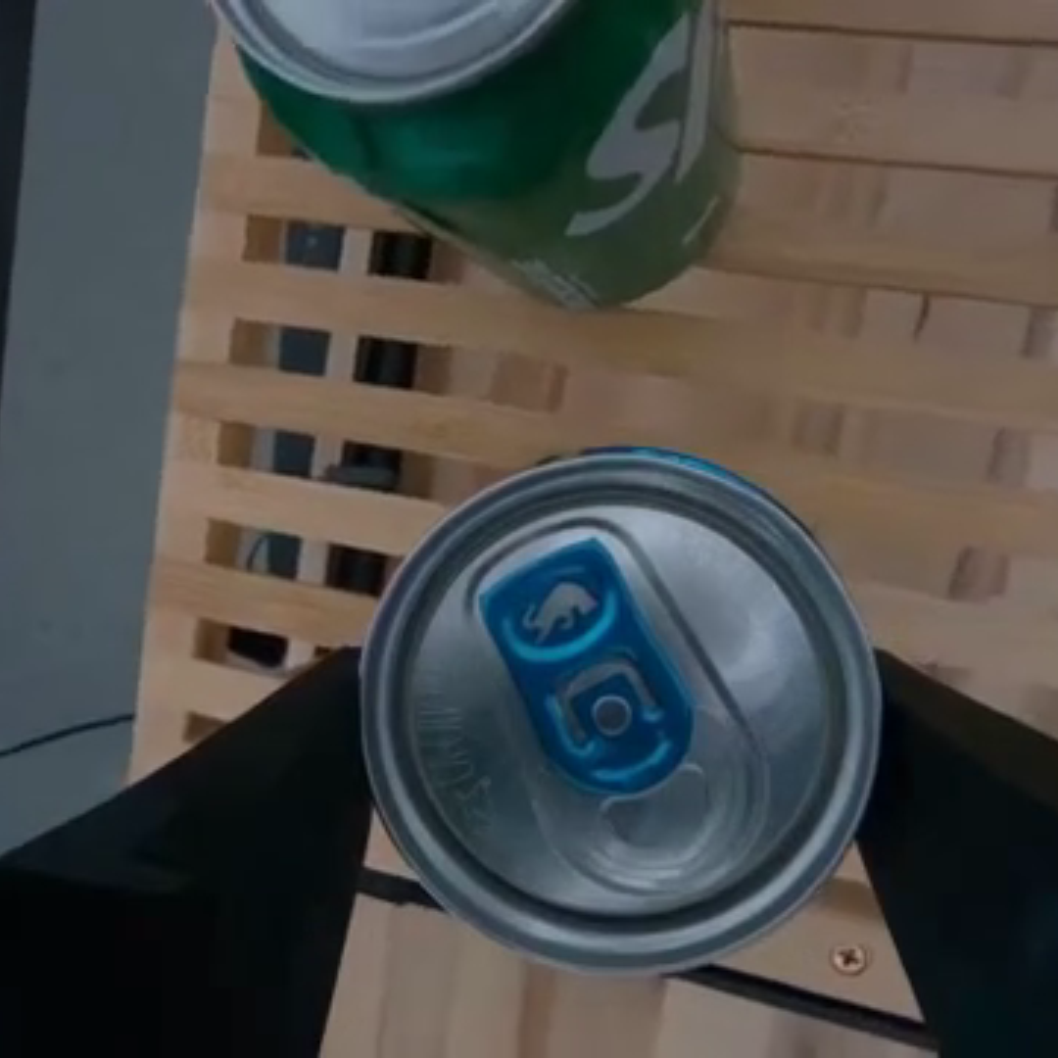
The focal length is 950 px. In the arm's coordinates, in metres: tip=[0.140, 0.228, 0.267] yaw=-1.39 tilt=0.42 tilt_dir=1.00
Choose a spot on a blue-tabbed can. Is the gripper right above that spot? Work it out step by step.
Blue-tabbed can: pixel (618, 706)
Where the gripper would land: (631, 703)
Gap right in the picture ≈ 0.002 m
Gap up in the picture ≈ 0.003 m
Picture right, in the arm's axes = (cos(yaw), sin(yaw)) = (cos(-1.39), sin(-1.39)) = (0.180, -0.984)
Picture up, in the arm's axes = (-sin(yaw), cos(yaw)) = (0.984, 0.180)
Move = gap right × picture right + gap up × picture up = 0.002 × (0.180, -0.984) + 0.003 × (0.984, 0.180) = (0.003, -0.001) m
New position = tip + move = (0.140, 0.228) + (0.003, -0.001) = (0.143, 0.227) m
Distance to move = √(0.003² + (-0.001)²) = 0.003 m
Lined up (within 0.02 m)? 0.003 < 0.02, so yes
